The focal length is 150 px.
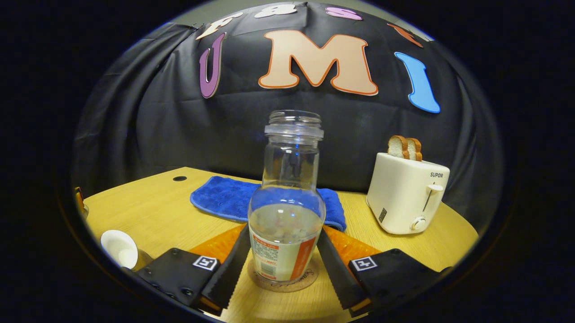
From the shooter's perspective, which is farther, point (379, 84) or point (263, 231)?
point (379, 84)

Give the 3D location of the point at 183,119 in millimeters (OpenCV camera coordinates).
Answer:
(-460, -228, 476)

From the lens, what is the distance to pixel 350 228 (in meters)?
0.245

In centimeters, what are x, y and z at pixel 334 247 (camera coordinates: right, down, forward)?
(3.8, 7.5, 9.4)

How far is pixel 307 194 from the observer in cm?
9.8

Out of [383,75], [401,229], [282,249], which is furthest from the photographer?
[383,75]

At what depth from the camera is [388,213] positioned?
0.207 metres

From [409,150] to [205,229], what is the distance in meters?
0.468

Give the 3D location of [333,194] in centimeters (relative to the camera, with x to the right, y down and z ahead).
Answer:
(11.0, 8.1, 33.1)

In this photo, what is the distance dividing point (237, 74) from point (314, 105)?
0.987 ft

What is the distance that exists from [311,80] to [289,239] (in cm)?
41.8

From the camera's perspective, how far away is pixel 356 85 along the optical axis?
317 millimetres

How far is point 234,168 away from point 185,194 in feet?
0.711

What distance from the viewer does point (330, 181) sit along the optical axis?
0.431 metres

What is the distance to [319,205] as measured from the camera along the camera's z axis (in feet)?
0.333

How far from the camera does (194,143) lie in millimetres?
502

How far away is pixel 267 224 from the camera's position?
9.0 centimetres

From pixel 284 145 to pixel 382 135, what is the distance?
38.3 centimetres

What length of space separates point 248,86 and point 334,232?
481 mm

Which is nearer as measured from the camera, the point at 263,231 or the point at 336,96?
the point at 263,231

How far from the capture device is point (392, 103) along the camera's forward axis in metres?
0.305

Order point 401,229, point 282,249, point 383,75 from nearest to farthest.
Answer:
point 282,249 → point 401,229 → point 383,75

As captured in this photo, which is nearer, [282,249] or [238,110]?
[282,249]
